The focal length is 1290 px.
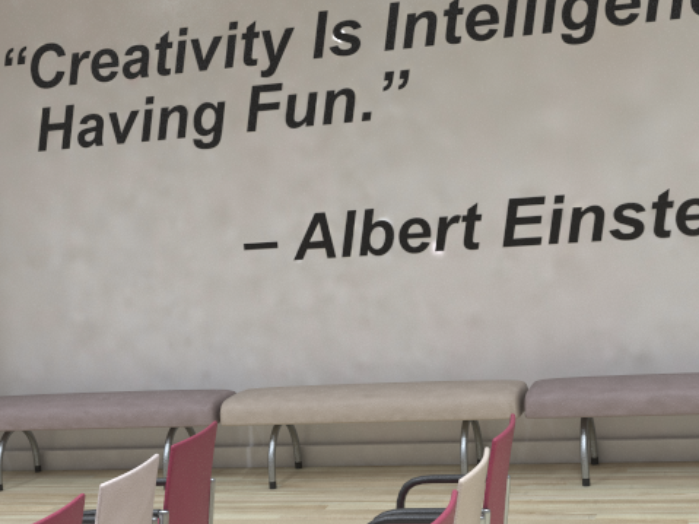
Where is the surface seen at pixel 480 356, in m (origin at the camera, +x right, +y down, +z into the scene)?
(0.80, 0.58, 7.98)

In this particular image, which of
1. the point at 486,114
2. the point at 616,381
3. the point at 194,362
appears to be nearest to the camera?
the point at 616,381

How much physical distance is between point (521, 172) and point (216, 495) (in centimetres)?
265

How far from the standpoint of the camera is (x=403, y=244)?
26.4ft

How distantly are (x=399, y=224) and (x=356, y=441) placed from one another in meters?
1.41

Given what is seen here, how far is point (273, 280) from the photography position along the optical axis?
8.31 metres

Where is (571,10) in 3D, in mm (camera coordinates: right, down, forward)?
(1318, -1491, 7624)

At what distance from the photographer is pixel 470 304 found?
314 inches

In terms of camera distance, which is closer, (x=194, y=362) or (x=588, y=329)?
(x=588, y=329)

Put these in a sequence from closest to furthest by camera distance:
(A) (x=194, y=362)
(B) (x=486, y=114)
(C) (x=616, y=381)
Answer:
(C) (x=616, y=381), (B) (x=486, y=114), (A) (x=194, y=362)

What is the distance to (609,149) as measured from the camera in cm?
764

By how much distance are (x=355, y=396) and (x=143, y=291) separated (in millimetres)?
1765

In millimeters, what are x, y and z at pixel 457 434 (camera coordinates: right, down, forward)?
(667, 1060, 8067)

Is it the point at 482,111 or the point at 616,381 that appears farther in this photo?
the point at 482,111

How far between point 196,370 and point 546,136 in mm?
2741

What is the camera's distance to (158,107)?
842 cm

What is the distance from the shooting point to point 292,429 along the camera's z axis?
26.8 ft

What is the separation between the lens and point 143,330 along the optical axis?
8.60 m

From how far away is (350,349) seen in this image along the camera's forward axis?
8209mm

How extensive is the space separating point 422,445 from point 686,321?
5.82 ft

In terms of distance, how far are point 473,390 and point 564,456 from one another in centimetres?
78

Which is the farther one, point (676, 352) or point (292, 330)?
point (292, 330)

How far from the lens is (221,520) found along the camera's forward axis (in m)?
7.20
